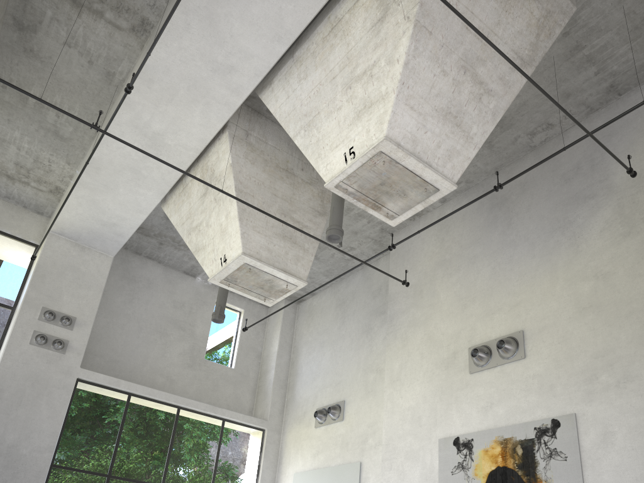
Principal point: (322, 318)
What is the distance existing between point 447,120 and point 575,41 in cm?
291

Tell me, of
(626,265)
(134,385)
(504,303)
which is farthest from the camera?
(134,385)

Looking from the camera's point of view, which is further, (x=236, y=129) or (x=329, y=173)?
(x=236, y=129)

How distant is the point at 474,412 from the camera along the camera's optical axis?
8.58 metres

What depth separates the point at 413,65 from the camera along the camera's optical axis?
5931 millimetres

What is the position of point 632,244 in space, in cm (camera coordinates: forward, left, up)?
(740, -416, 99)

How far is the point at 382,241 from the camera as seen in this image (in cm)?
1233

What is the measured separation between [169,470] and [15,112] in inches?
931

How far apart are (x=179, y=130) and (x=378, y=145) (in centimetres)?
409

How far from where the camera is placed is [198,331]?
1413cm

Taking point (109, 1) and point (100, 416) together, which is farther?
point (100, 416)

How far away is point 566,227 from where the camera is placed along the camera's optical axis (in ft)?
27.4

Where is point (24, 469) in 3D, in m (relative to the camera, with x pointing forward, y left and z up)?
(10.16, 5.47, -2.78)

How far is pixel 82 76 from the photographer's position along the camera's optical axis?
8950 millimetres

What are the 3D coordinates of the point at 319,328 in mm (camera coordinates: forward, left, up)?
(14052, 72, -261)

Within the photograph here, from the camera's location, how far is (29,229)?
12336mm

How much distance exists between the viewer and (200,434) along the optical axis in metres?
32.7

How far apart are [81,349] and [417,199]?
7.97m

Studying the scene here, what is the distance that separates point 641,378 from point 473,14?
4671 millimetres

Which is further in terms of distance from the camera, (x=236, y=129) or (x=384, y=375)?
(x=384, y=375)

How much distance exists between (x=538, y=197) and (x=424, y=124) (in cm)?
369

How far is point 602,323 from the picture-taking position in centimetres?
736

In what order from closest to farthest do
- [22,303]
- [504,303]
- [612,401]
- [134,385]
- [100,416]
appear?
[612,401], [504,303], [22,303], [134,385], [100,416]
